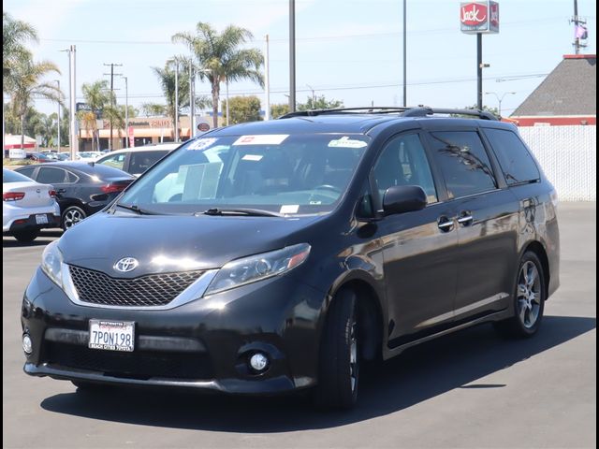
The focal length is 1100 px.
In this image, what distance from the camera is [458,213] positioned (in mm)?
7828

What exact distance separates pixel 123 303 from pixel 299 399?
4.51 ft

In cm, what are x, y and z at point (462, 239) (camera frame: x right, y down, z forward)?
(116, 11, 780)

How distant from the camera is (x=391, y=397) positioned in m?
6.95

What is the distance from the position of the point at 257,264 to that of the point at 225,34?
57.3 m

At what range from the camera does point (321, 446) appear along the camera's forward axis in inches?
226

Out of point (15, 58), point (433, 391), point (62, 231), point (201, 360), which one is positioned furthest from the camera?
point (15, 58)

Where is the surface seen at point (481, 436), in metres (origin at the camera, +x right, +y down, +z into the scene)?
(0.99, 1.15, 5.98)

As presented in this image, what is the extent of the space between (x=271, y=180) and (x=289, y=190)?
20cm

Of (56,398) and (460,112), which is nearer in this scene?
(56,398)

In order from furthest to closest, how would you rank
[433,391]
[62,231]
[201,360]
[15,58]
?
[15,58] > [62,231] > [433,391] > [201,360]

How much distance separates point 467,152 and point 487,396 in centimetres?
218

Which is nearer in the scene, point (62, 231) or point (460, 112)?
point (460, 112)

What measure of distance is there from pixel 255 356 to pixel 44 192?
14.4 m

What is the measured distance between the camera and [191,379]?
6008 millimetres

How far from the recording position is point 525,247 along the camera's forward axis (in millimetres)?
8891

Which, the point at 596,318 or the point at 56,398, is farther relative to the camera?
the point at 596,318

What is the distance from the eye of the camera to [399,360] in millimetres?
8227

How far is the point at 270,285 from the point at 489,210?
9.32 feet

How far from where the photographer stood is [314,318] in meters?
6.09

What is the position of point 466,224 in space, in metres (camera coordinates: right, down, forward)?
(1.20, 0.00, 7.89)

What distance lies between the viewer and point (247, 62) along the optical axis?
62.1 meters

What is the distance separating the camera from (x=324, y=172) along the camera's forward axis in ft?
23.2
